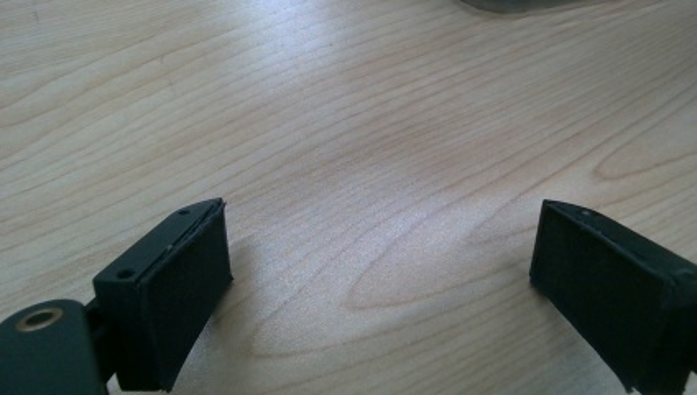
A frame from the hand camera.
* **farther from viewpoint the point at [505, 329] vs the point at [346, 63]:** point at [346, 63]
* **the point at [193, 295] compared to the point at [171, 153], nearer:** point at [193, 295]
* **Euclidean the point at [505, 329]–the point at [433, 86] (cm):** 8.5
* **sensor-to-point at [433, 86] distance (cm):** 13.1
